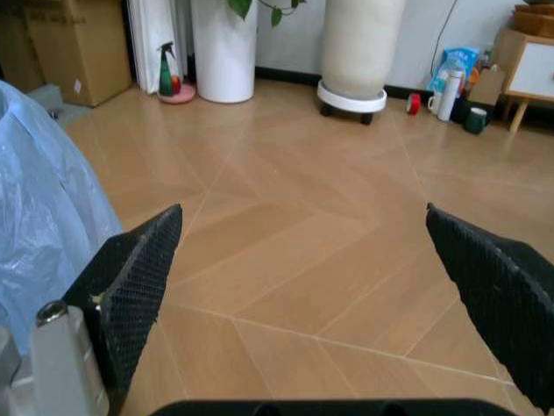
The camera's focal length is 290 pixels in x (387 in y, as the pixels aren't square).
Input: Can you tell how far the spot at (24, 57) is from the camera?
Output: 1.41 meters
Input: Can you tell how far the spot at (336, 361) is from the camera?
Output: 0.63 meters
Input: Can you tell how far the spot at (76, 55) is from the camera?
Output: 1.37 meters
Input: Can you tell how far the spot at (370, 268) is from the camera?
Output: 0.83 meters
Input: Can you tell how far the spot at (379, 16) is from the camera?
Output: 1.37 meters
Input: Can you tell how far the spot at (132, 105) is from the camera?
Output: 1.55 meters
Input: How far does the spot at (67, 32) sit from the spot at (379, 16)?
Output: 1.48 meters
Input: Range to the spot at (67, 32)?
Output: 1.32 meters
